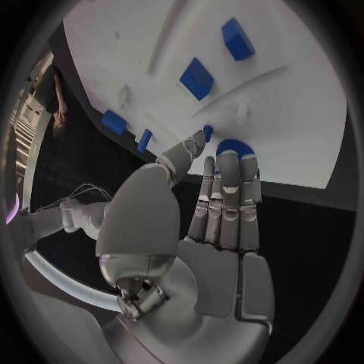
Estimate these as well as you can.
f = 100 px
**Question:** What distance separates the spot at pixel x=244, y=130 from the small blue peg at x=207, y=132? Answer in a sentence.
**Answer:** My estimate is 4.4 centimeters.

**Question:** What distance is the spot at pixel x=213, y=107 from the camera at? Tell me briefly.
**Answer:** Looks like 9.2 centimeters.

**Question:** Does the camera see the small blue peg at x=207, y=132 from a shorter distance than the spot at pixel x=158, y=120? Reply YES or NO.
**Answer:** YES

